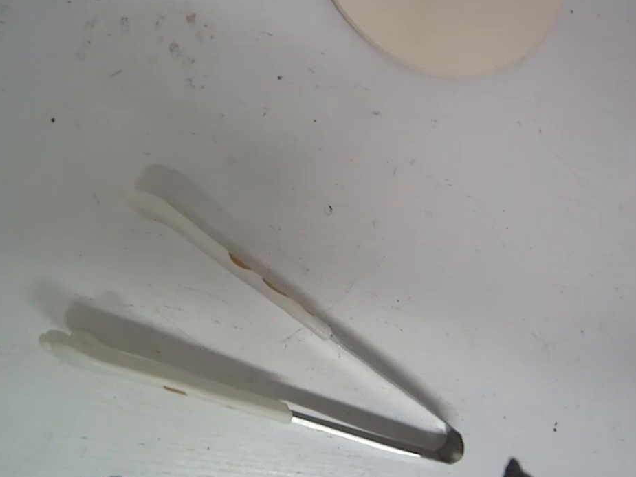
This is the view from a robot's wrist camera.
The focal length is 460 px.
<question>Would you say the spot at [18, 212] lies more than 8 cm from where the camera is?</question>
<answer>yep</answer>
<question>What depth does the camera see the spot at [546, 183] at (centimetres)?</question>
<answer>23.3 cm, roughly.</answer>
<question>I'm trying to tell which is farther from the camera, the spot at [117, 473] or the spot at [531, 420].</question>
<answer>It would be the spot at [531, 420].</answer>
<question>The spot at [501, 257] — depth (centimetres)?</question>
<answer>Around 22.7 cm.</answer>
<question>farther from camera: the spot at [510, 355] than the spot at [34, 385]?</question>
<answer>yep</answer>
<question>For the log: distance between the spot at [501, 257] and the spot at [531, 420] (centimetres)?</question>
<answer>roughly 7.6 cm</answer>
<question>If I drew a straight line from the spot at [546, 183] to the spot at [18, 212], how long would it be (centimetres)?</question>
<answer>About 24.0 cm.</answer>
